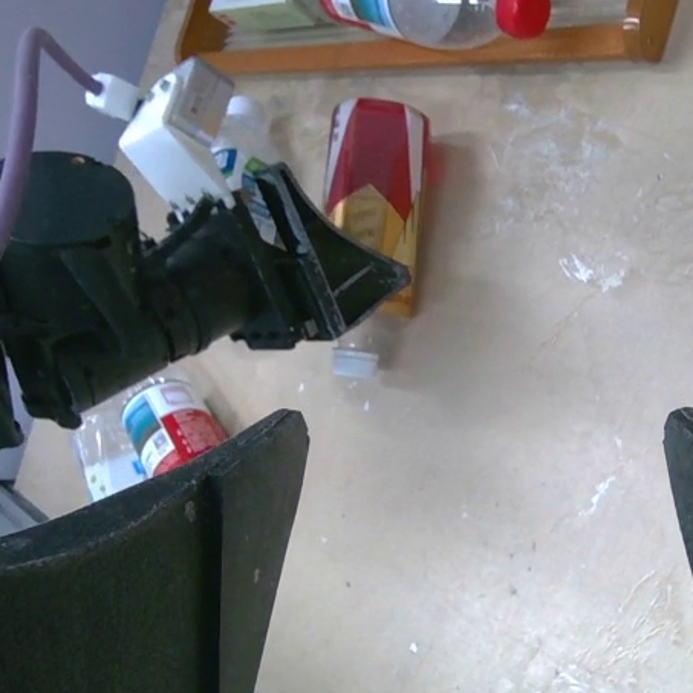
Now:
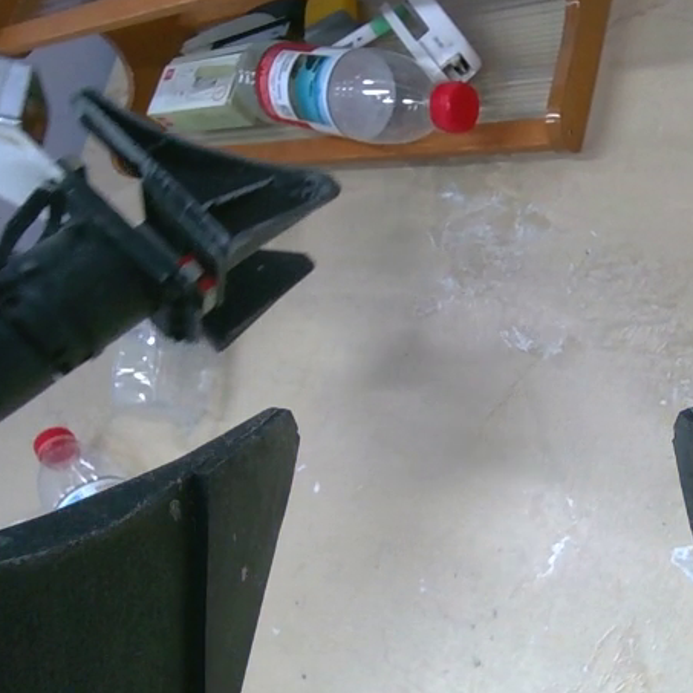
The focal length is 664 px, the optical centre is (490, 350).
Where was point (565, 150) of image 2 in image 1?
[643, 60]
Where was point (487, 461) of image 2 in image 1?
[536, 393]
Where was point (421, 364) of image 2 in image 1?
[475, 288]
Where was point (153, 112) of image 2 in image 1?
[215, 8]
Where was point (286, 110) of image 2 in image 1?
[347, 9]
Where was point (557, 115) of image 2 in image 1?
[636, 20]
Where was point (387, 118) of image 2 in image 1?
[452, 20]
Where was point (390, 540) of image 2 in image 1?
[435, 464]
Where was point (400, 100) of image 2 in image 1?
[466, 0]
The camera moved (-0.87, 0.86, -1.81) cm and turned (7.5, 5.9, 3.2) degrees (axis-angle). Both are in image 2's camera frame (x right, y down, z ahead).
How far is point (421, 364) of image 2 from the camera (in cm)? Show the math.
Match in image 1: (475, 288)
Lens distortion: small
With the camera's turn undone = (475, 288) rotated by (-7.5, -5.9, -3.2) degrees = (405, 378)
Parallax in x = 405 - 421 = -16 px
Pixels from centre = 405 - 490 = -85 px
Depth = (focal length * move right - pixels from centre * move ahead) / parallax = (664 * (-0.87) - (-85) * (-1.81)) / (-16) = (-577.68 - 153.85) / (-16) = -731.53 / (-16) = 45.7 cm
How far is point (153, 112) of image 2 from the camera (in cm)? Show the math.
Match in image 1: (215, 8)
Lens distortion: small
With the camera's turn undone = (215, 8) rotated by (-7.5, -5.9, -3.2) degrees = (133, 115)
Parallax in x = 133 - 153 = -20 px
Pixels from centre = 133 - 490 = -357 px
Depth = (focal length * move right - pixels from centre * move ahead) / parallax = (664 * (-0.87) - (-357) * (-1.81)) / (-20) = (-577.68 - 646.17) / (-20) = -1223.85 / (-20) = 61.2 cm
